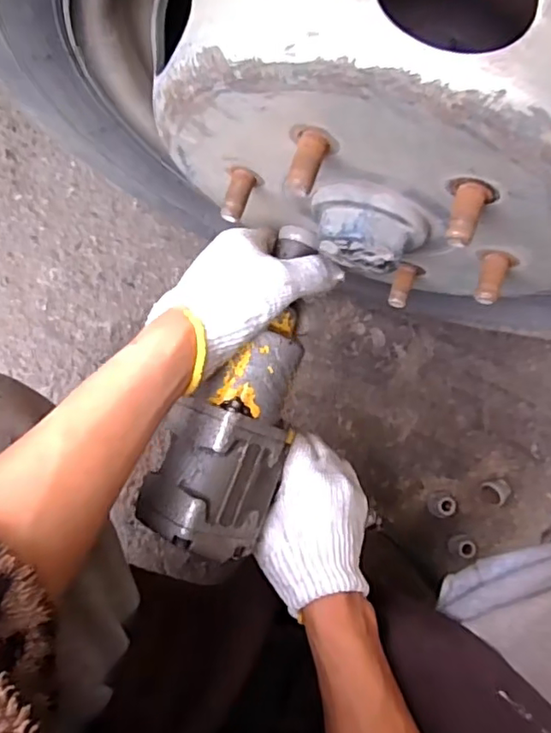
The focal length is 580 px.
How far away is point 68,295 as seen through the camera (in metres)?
0.653

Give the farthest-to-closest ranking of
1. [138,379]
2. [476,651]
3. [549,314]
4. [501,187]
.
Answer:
1. [549,314]
2. [476,651]
3. [138,379]
4. [501,187]

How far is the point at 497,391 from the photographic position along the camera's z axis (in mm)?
740

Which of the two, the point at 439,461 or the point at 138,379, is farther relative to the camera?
the point at 439,461

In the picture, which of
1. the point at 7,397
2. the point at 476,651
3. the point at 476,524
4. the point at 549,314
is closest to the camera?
the point at 7,397

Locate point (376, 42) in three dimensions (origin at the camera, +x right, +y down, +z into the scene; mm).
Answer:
(37, -120, 213)

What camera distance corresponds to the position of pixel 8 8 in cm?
29.3

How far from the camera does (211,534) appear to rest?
36.9cm

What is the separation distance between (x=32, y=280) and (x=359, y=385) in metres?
0.402

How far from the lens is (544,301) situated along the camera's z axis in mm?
470

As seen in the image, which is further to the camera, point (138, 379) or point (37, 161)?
point (37, 161)

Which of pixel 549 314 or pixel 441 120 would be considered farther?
pixel 549 314

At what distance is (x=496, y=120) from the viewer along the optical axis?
0.725 feet

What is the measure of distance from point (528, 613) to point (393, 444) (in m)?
0.317

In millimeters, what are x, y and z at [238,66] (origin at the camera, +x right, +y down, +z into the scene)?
(-16, -128, 245)

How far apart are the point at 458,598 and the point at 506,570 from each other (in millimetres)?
46

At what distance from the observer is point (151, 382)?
0.314m

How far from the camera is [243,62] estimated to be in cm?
24.1

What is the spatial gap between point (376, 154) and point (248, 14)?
8.2 cm

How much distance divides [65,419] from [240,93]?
7.07 inches

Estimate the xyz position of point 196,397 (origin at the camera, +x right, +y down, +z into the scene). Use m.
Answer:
(-0.053, 0.021, 0.384)

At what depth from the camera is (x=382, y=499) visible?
692mm

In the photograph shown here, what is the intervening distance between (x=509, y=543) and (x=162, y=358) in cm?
60.4
